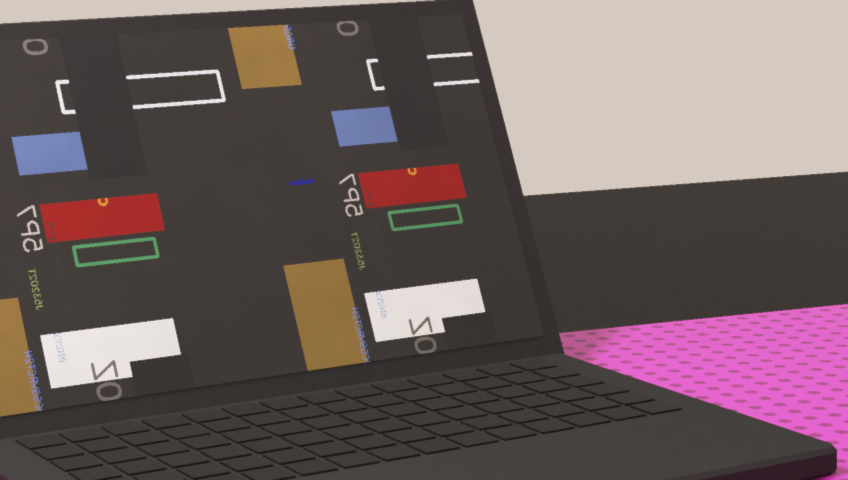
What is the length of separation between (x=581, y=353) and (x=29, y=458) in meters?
0.33

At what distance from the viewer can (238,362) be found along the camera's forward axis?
990 millimetres

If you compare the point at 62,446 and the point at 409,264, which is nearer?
the point at 62,446

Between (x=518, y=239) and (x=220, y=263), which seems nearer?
(x=220, y=263)

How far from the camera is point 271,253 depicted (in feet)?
3.33

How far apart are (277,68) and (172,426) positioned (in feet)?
0.64

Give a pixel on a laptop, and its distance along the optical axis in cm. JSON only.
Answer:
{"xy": [301, 267], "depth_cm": 102.0}

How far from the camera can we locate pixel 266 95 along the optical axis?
1038 mm

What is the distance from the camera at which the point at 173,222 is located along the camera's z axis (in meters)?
1.00

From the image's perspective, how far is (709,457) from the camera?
2.923 feet

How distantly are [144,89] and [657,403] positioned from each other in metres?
0.27

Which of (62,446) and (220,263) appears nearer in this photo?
(62,446)

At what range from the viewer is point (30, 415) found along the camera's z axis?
0.94 meters

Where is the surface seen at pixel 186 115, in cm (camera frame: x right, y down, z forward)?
(-10.9, -5.7, 101.5)

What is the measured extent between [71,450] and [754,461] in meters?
0.28

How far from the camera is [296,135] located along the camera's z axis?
1.04 m

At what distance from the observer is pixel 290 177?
103.1 centimetres

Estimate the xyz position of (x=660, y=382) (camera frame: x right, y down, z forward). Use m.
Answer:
(0.113, 0.068, 1.063)
